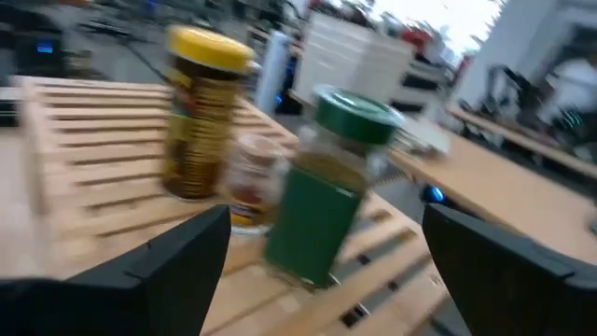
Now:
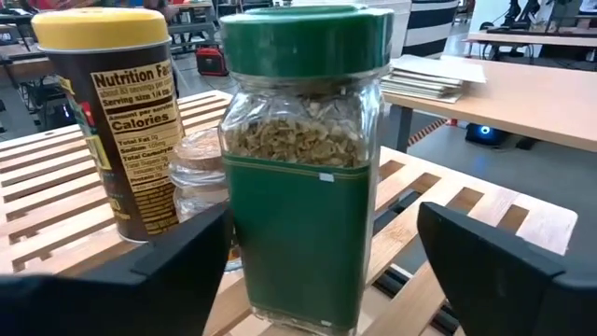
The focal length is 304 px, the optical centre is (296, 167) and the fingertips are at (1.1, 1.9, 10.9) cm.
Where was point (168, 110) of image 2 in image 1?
[229, 112]
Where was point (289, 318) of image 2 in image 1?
[283, 272]
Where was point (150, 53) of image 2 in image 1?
[235, 76]
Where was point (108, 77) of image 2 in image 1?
[211, 83]
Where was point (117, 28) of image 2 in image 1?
[226, 56]
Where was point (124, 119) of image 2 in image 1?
[205, 110]
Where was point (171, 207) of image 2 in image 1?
[208, 179]
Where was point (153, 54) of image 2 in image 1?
[237, 76]
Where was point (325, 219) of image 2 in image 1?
[330, 214]
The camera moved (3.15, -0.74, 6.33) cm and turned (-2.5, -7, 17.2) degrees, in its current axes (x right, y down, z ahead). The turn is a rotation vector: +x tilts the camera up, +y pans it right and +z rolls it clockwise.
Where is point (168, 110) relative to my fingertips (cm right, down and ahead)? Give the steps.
Same point in image 1: (229, 112)
Lens distortion: small
Corrected for the turn = (229, 112) rotated by (2.5, 7, -17.2) degrees = (251, 116)
Disparity in x = 251 - 168 = 83 px
Pixels from centre = 251 - 296 = -45 px
Depth = (focal length * move right - pixels from centre * move ahead) / disparity = (304 * 3.15 - (-45) * 6.33) / 83 = (957.6 - (-284.85)) / 83 = 1242.45 / 83 = 15.0 cm
Right of the camera = (x - centre x) * depth / focal length = (168 - 296) * 15.0 / 304 = -6.3 cm
Down from the camera = (y - centre y) * depth / focal length = (110 - 167) * 15.0 / 304 = -2.8 cm
Offset = (right, down, depth) - fingertips = (-6.3, -2.8, 15.0) - (1.1, 1.9, 10.9) = (-7.4, -4.7, 4.1) cm
Would closing now pinch that exact spot? no
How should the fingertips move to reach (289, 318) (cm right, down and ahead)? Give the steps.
Same point in image 1: (283, 272)
Lens distortion: small
Corrected for the turn = (283, 272) rotated by (2.5, 7, -17.2) degrees = (349, 252)
Disparity in y = 252 - 318 = -66 px
Pixels from centre = 252 - 167 = 85 px
Depth = (focal length * move down - pixels from centre * move ahead) / disparity = (304 * (-0.74) - 85 * 6.33) / (-66) = (-224.96 - 538.05) / (-66) = -763.01 / (-66) = 11.6 cm
Right of the camera = (x - centre x) * depth / focal length = (289 - 296) * 11.6 / 304 = -0.3 cm
Down from the camera = (y - centre y) * depth / focal length = (318 - 167) * 11.6 / 304 = 5.8 cm
Offset = (right, down, depth) - fingertips = (-0.3, 5.8, 11.6) - (1.1, 1.9, 10.9) = (-1.4, 3.9, 0.7) cm
Would closing now pinch that exact spot? no
